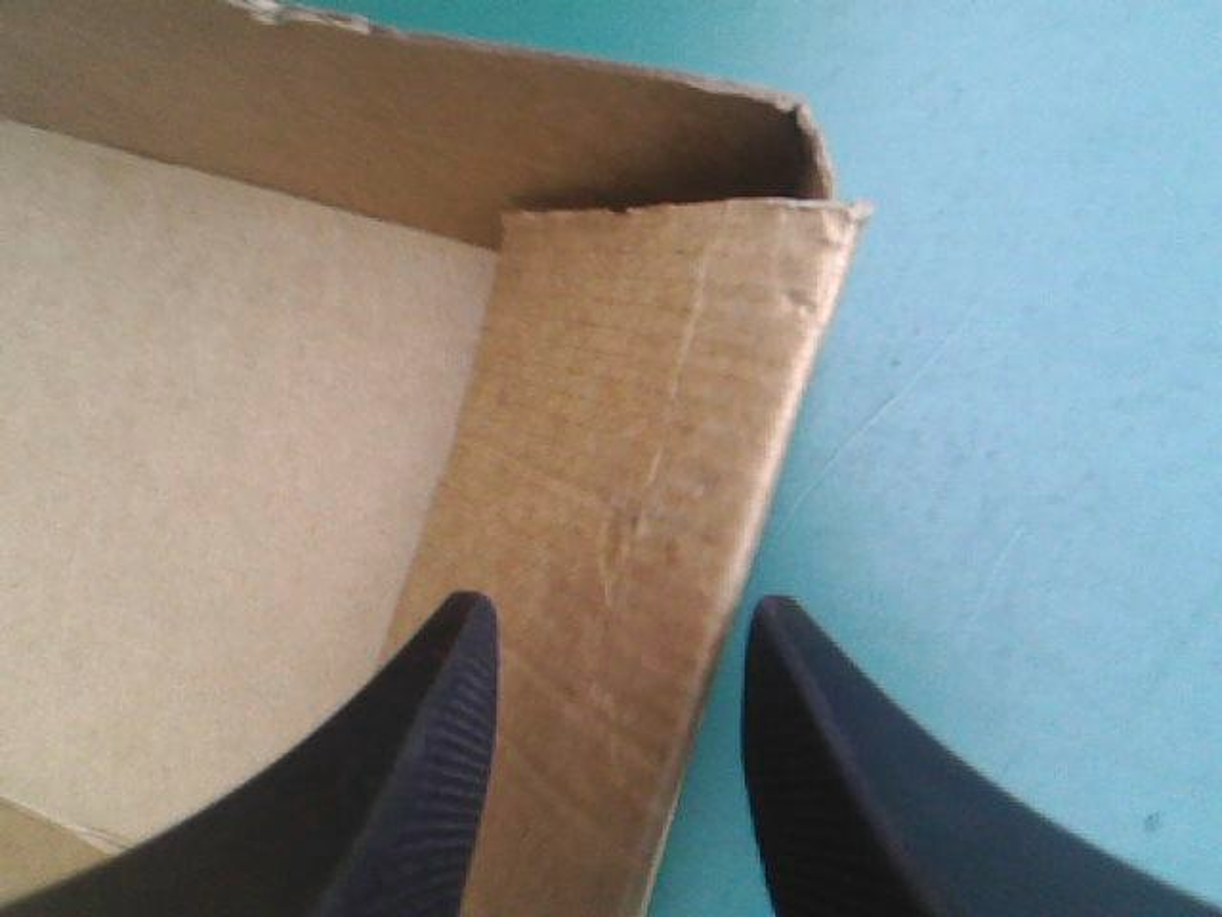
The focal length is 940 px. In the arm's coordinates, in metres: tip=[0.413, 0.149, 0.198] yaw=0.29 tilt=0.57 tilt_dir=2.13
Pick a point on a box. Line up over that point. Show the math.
Box: at (392, 319)
Spot straight below the gripper: (687, 628)
Error right in the picture ≈ -0.079 m
Error up in the picture ≈ 0.080 m
Picture right, in the arm's axes = (cos(yaw), sin(yaw)) = (cos(0.29), sin(0.29)) = (0.958, 0.286)
Picture up, in the arm's axes = (-sin(yaw), cos(yaw)) = (-0.286, 0.958)
Move = error right · picture right + error up · picture up = -0.079 · (0.958, 0.286) + 0.080 · (-0.286, 0.958) = (-0.099, 0.054) m
Target = tip + move = (0.413, 0.149) + (-0.099, 0.054) = (0.314, 0.203) m
Length of the move = √((-0.099)² + 0.054²) = 0.113 m
Already lined up (within 0.02 m)? 0.113 ≥ 0.02, so no
